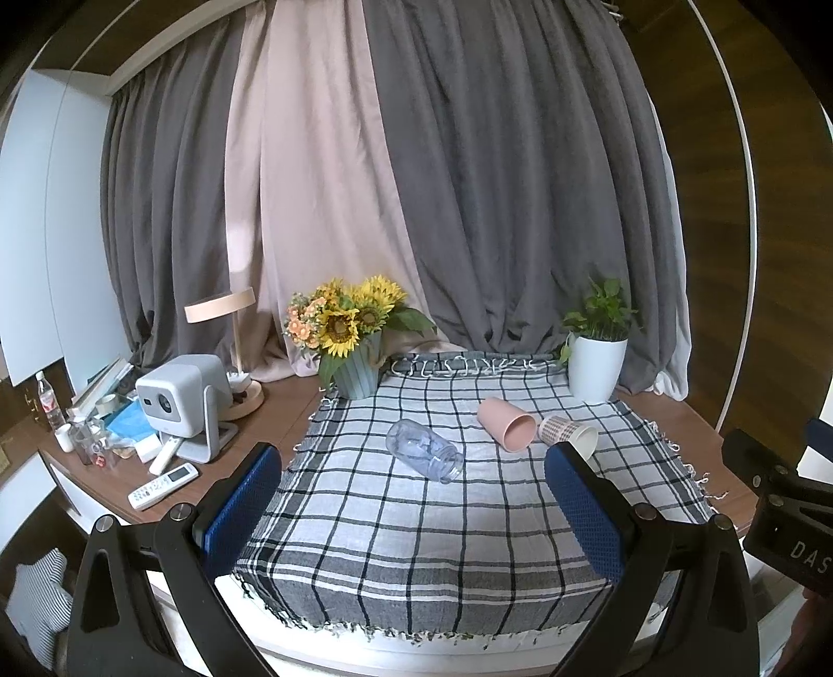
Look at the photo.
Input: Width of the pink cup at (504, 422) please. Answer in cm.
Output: 6.7 cm
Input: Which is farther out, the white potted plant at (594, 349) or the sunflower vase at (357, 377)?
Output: The sunflower vase
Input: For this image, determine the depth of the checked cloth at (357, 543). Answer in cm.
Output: 36.8 cm
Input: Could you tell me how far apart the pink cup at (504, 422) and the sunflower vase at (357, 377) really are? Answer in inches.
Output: 14.1 in
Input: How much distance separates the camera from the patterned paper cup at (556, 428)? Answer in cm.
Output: 50.0 cm
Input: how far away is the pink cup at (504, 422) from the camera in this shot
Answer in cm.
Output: 51.9 cm
